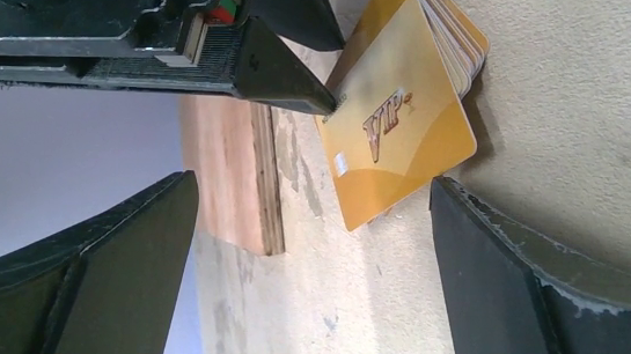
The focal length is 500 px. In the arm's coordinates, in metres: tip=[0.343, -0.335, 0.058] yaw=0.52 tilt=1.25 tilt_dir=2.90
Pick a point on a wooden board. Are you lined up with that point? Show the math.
Wooden board: pixel (227, 125)
Going straight down, the gripper lands at: (408, 176)
Gap right in the picture ≈ -0.194 m
Gap up in the picture ≈ -0.011 m, ignoring height (the point only appears above the landing spot because of the viewpoint)
Picture right, in the arm's axes = (cos(yaw), sin(yaw)) = (cos(0.52), sin(0.52)) = (0.868, 0.497)
Picture up, in the arm's axes = (-sin(yaw), cos(yaw)) = (-0.497, 0.868)
Move = gap right * picture right + gap up * picture up = -0.194 * (0.868, 0.497) + (-0.011) * (-0.497, 0.868) = (-0.163, -0.106) m
Target = tip + move = (0.343, -0.335) + (-0.163, -0.106) = (0.180, -0.441) m
Length of the move = sqrt((-0.163)^2 + (-0.106)^2) = 0.194 m
Lined up (within 0.02 m)? 0.194 >= 0.02, so no
